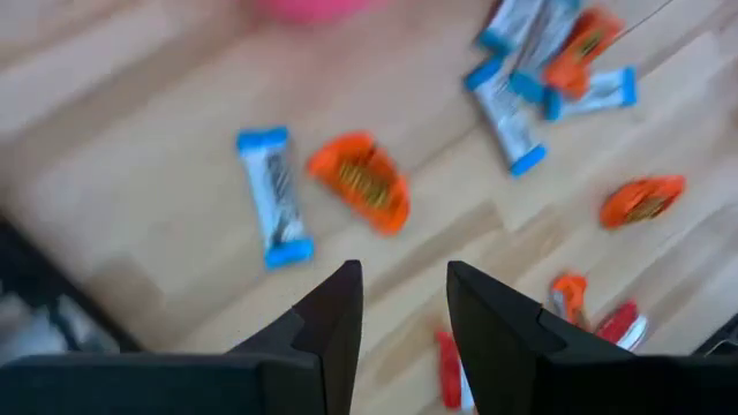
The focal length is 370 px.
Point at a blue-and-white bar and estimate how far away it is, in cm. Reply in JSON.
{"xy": [275, 197], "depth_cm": 26.1}
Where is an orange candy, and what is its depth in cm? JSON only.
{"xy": [360, 183], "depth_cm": 26.8}
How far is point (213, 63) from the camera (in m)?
0.243
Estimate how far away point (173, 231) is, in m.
0.253
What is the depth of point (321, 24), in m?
0.257
